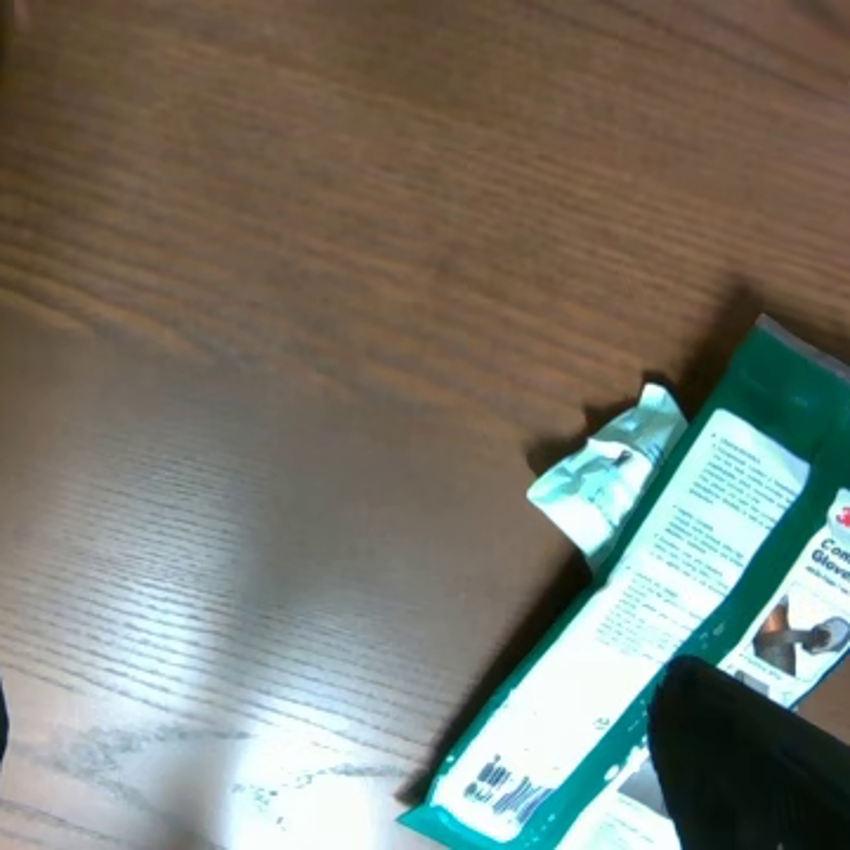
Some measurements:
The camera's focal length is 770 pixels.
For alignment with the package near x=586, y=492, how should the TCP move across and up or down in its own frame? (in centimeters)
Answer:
12.5 cm right, 11.3 cm down
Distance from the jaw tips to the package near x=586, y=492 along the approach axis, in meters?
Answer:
0.236 m
